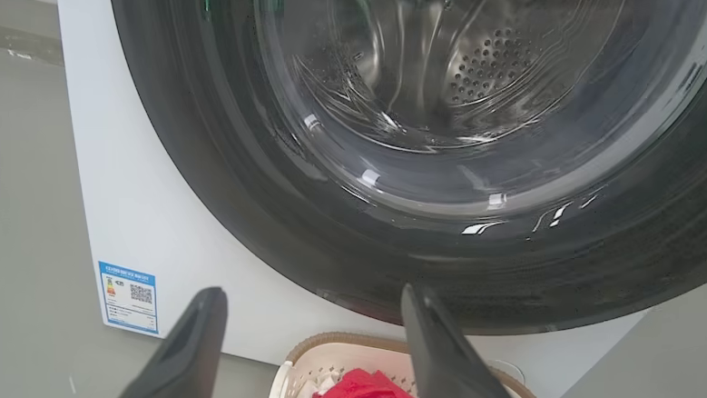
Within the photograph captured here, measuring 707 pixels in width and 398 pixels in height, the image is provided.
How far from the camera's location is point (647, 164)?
0.349 metres

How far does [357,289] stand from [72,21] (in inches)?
13.07

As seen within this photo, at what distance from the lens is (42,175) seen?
73.4 centimetres

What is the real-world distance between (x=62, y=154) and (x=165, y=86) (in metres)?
0.609

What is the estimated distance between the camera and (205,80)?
0.329 metres

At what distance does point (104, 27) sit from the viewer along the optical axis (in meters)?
0.338

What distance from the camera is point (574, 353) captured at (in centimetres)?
50.3

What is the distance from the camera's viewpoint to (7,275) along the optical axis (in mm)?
569

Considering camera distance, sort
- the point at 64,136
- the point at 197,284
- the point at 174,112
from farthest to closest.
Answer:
the point at 64,136 → the point at 197,284 → the point at 174,112

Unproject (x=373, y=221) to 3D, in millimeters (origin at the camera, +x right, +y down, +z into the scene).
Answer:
(17, 20, 390)

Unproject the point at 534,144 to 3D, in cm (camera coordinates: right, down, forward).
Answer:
(15.1, -4.6, 39.2)

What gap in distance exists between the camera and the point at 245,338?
527 millimetres

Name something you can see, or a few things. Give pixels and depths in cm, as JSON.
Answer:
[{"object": "perforated steel drum", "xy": [486, 64], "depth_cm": 37.1}]

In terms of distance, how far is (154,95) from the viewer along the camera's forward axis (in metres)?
0.330

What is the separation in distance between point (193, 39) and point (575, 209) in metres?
0.323

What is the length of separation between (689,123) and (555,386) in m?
0.346

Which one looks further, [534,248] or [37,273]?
[37,273]

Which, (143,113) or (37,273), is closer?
(143,113)
